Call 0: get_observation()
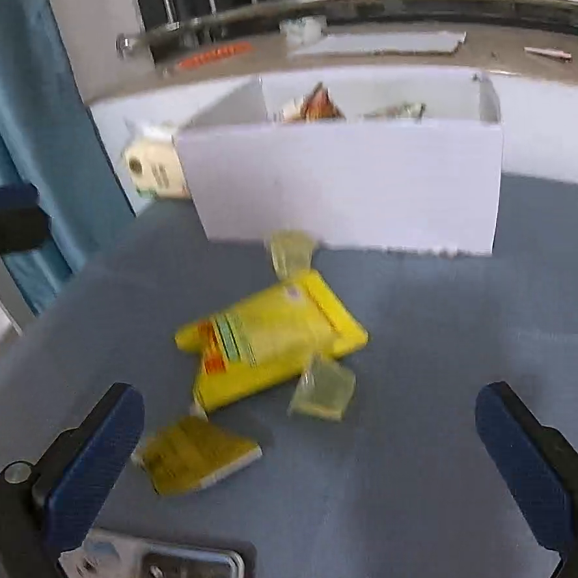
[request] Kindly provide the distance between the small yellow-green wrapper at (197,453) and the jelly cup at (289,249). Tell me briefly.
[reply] Around 18.9 cm.
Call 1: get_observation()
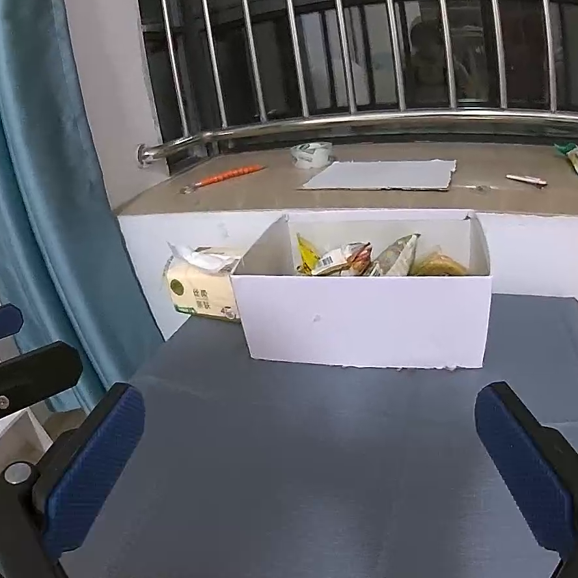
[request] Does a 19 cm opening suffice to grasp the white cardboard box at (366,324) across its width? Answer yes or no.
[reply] No
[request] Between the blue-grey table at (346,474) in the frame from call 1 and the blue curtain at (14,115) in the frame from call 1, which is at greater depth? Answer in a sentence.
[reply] The blue curtain is further.
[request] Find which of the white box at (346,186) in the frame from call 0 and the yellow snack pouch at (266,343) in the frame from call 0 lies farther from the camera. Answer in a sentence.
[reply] The more distant is the white box.
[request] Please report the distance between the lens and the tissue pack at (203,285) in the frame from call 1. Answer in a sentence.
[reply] It's 56.2 cm away.
